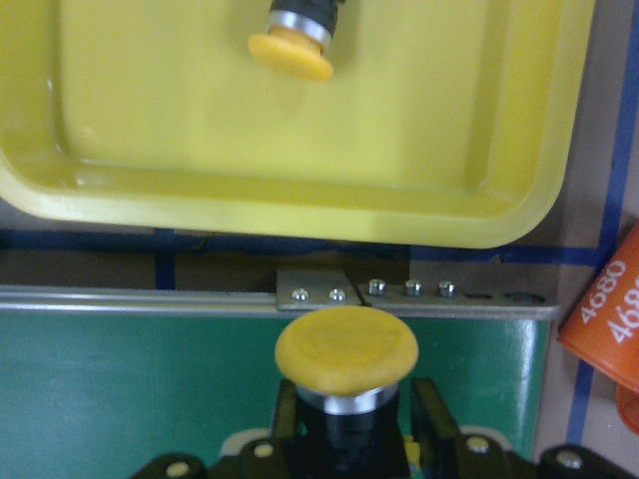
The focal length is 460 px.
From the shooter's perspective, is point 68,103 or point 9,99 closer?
point 9,99

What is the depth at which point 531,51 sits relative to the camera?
8.46 inches

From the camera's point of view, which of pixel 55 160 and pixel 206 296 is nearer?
pixel 206 296

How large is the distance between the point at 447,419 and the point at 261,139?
156 millimetres

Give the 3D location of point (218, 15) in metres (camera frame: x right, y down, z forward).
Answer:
(-0.048, -0.105, 0.217)

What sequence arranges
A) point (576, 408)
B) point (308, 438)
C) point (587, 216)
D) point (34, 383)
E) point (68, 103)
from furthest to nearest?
point (576, 408), point (587, 216), point (68, 103), point (34, 383), point (308, 438)

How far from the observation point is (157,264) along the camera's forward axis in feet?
0.785

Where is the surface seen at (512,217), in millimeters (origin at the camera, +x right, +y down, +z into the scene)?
(88, -10, 215)

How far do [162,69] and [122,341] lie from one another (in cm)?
12.7

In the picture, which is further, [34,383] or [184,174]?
[184,174]

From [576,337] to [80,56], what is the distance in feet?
0.914

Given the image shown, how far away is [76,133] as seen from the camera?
0.223 metres

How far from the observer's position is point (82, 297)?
0.179 meters

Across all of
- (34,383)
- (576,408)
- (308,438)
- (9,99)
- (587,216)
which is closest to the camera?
(308,438)

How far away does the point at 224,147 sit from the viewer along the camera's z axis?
22.9 cm

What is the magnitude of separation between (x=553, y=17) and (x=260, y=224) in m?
0.159

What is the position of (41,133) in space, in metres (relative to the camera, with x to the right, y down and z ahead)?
(-0.130, -0.050, 0.215)

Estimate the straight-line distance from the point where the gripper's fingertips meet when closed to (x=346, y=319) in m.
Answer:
0.032

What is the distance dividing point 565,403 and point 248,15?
273 mm

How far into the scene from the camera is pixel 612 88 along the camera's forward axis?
0.769 ft

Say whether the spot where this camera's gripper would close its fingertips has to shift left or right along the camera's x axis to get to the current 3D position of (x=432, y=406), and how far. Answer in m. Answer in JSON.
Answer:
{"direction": "right", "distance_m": 0.021}

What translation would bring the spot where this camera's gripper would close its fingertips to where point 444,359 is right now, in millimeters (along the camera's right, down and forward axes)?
(37, -10, 25)

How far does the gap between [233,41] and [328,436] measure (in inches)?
7.05

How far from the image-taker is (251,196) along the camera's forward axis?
0.214 meters

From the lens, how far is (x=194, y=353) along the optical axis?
180 mm

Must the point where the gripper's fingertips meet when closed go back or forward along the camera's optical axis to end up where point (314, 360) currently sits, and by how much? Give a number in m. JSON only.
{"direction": "back", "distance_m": 0.025}

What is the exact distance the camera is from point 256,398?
0.185 meters
